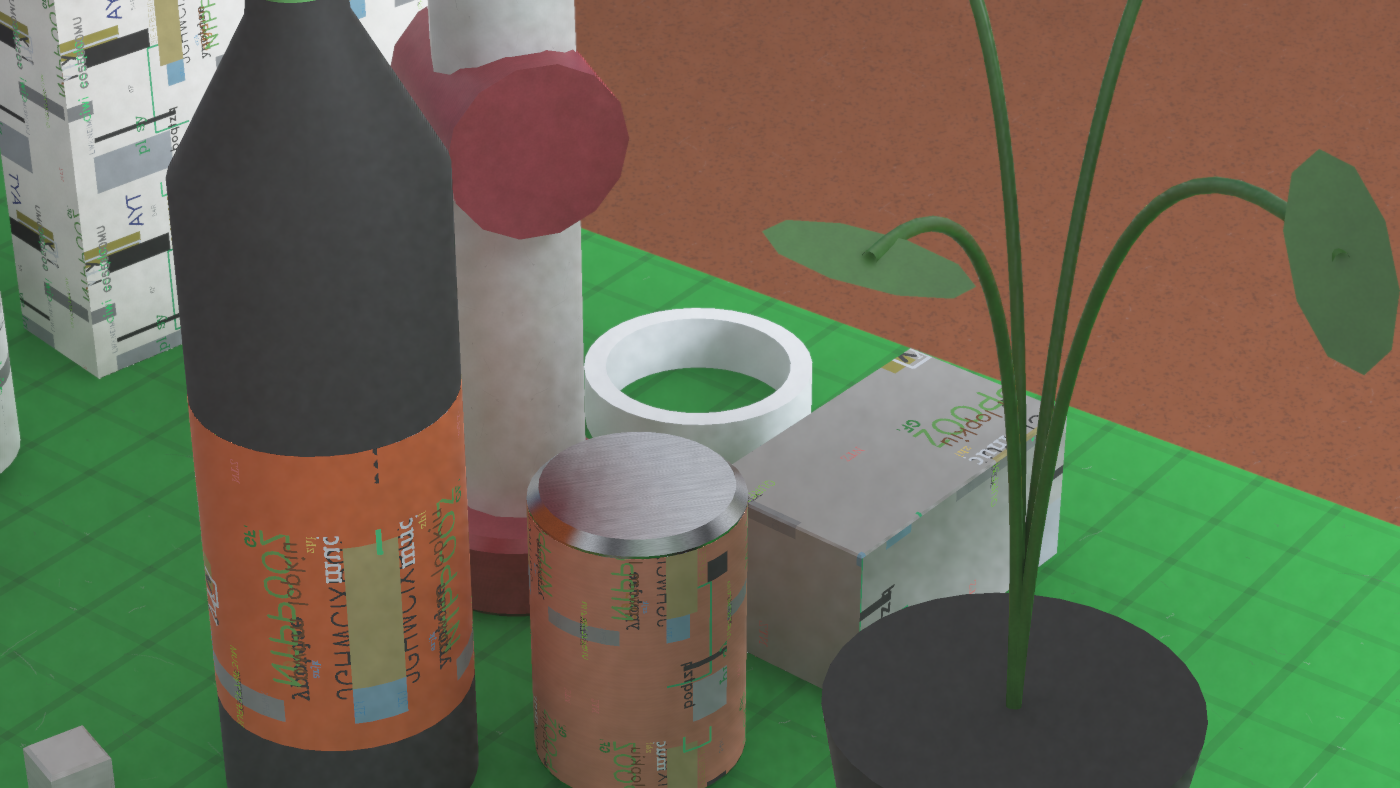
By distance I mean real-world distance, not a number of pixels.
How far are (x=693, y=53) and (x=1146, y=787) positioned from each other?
2.26m

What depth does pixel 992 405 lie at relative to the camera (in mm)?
1145

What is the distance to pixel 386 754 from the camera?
101.2cm

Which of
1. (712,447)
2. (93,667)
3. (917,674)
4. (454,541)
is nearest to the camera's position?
(917,674)

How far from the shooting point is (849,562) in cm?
106.4

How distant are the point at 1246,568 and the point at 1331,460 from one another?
1309 millimetres

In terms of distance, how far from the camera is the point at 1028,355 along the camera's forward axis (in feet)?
8.48

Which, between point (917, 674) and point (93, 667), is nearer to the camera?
point (917, 674)

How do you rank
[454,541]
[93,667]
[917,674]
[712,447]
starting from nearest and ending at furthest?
[917,674], [454,541], [93,667], [712,447]

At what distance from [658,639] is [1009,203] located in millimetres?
231

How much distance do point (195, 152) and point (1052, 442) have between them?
0.27 m

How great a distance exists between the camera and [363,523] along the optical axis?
0.96 metres

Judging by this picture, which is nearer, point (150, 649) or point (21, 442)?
point (150, 649)

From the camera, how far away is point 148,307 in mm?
1290

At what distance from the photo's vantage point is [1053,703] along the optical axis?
922mm

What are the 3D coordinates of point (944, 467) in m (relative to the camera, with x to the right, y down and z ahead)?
(0.089, 0.027, 1.108)

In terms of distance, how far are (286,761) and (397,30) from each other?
421mm

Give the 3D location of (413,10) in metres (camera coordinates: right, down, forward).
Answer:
(-0.125, -0.167, 1.329)

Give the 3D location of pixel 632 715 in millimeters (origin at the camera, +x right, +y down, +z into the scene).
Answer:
(-23, 108, 1020)

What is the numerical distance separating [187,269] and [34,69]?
32.9cm

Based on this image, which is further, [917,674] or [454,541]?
[454,541]

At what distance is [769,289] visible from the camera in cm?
268.1

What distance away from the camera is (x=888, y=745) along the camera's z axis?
0.90 m
